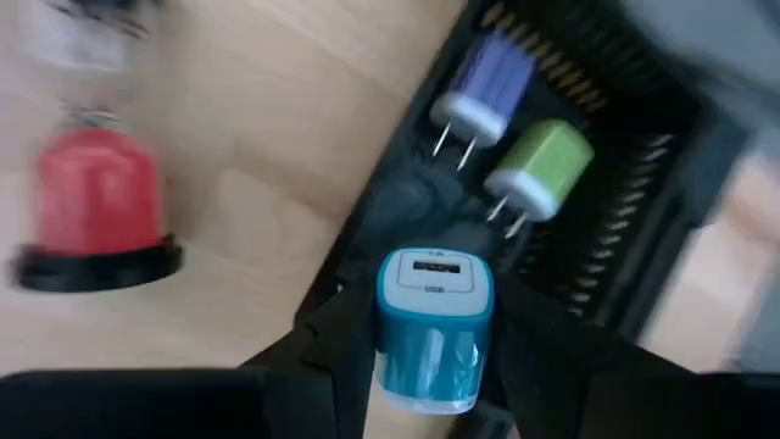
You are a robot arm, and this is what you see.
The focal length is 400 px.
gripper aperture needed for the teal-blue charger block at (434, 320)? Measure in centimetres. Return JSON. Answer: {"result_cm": 2.5}
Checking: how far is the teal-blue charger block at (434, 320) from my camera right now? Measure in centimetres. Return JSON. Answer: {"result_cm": 8.3}
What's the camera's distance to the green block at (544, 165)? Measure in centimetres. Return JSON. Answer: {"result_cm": 17.5}
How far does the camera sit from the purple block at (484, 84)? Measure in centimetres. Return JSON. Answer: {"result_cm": 15.9}
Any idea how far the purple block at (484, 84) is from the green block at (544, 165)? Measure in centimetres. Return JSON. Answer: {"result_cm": 4.6}
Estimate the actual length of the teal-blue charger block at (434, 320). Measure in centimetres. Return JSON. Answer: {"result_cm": 3.9}
